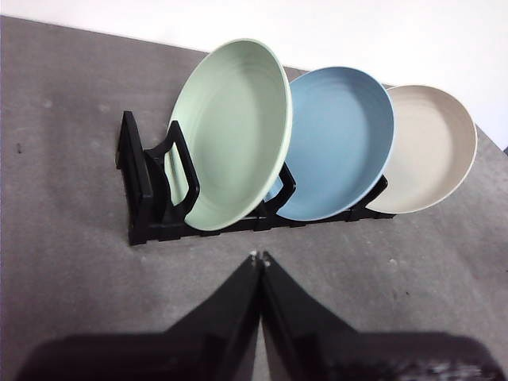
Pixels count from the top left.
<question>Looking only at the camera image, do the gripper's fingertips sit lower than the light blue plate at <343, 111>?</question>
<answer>Yes.</answer>
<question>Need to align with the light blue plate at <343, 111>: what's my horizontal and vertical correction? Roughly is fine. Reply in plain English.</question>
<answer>4 in to the right and 0 in up to line up with the light blue plate.</answer>
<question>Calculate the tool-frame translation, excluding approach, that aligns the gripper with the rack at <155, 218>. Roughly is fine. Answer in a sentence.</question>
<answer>To center the rack at <155, 218> on the tool axis, the gripper moves 4 in to the left and 4 in down.</answer>
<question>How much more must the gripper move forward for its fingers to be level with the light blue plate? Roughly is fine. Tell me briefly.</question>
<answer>14 in forward.</answer>
